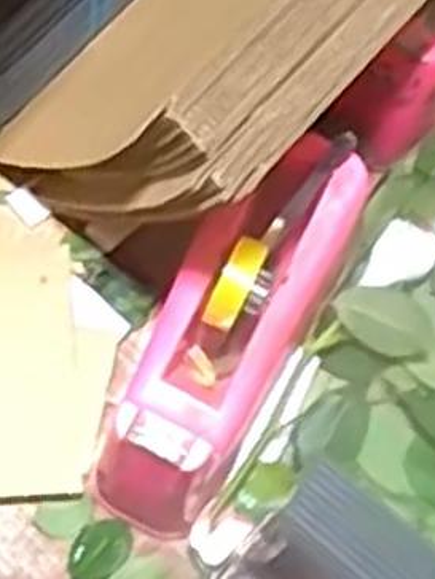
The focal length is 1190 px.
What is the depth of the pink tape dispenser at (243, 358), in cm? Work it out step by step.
Edges: (340, 136), (130, 523)
True size ≈ 22.1 cm
Size in pixels = √((340 − 130)² + (523 − 136)²) = 440 px
Depth = focal length × true size ÷ size in pixels = 1190 × 22.1 ÷ 440 = 59.8 cm
